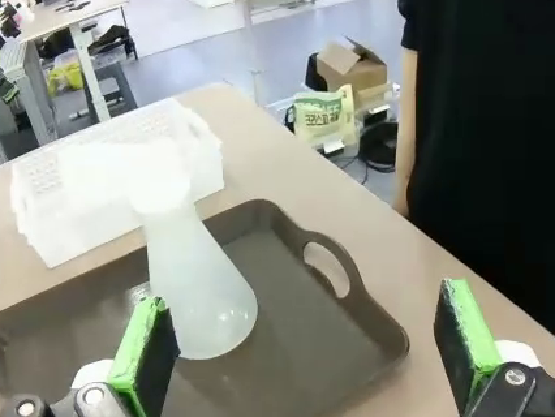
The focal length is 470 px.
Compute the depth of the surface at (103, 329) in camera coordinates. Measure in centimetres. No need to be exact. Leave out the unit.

48

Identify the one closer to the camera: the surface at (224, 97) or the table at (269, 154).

table at (269, 154)

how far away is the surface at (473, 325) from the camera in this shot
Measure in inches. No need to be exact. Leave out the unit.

4

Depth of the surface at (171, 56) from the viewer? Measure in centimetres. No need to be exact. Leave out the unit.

384

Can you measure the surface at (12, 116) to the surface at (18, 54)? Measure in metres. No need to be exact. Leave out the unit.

0.53

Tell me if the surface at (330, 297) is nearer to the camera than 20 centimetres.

no

